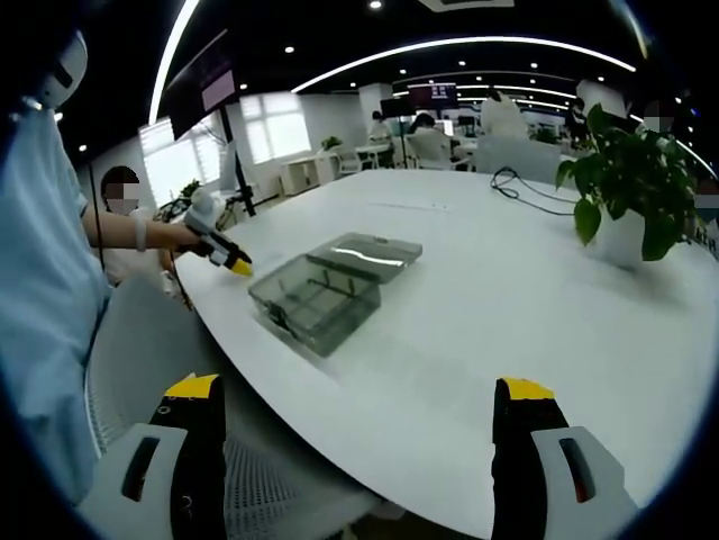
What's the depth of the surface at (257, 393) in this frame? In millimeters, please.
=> 231
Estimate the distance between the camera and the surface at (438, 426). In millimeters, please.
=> 170
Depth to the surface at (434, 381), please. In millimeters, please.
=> 211
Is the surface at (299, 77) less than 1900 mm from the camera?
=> No.
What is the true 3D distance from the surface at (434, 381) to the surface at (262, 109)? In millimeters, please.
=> 5784
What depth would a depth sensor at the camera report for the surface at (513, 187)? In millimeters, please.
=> 734
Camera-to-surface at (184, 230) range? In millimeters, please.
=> 359
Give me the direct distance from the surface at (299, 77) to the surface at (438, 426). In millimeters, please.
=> 6122
